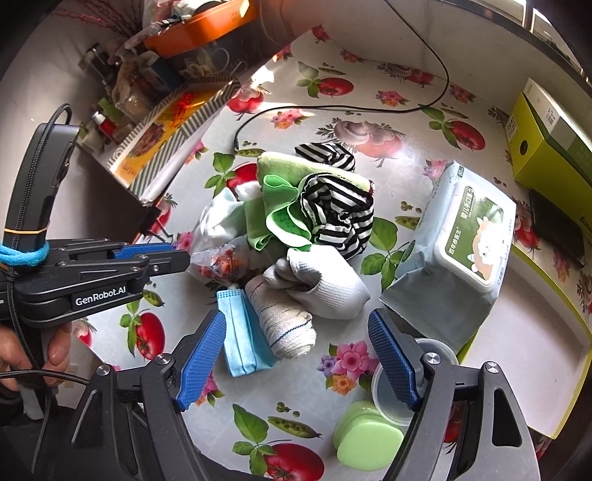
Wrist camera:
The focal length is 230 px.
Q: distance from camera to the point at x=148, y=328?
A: Around 257 millimeters
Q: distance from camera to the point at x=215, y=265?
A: Around 219 millimeters
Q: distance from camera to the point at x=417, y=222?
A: Around 226 millimeters
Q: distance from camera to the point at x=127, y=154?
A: Around 433 millimeters
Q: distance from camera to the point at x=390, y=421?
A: Around 122 millimeters
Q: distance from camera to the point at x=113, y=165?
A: Around 415 millimeters
